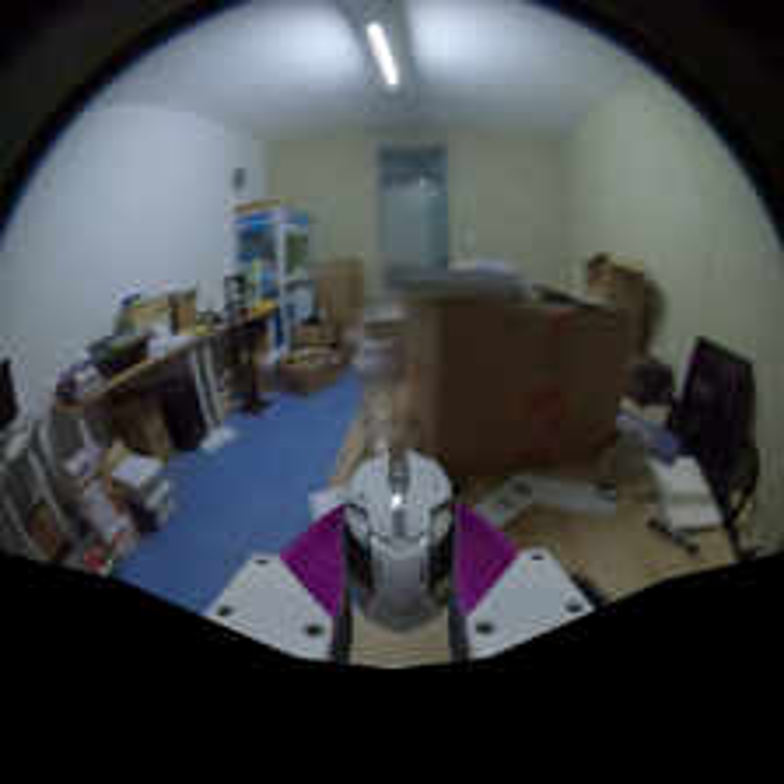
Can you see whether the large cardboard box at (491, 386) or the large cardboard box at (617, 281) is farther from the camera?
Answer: the large cardboard box at (617, 281)
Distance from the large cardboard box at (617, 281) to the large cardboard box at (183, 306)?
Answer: 324.7 cm
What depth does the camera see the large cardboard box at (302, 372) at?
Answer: 259.5 cm
